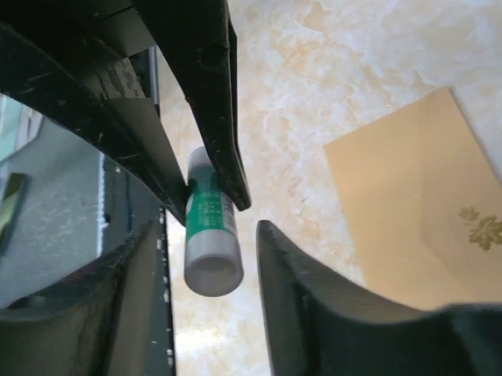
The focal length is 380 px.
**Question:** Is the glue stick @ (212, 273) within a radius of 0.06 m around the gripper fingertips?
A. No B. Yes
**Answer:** B

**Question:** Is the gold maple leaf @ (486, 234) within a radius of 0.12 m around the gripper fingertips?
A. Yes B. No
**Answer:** B

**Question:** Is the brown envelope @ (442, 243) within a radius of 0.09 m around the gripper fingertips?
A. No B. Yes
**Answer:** A

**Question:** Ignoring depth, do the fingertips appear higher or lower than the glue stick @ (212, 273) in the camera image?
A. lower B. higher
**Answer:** B

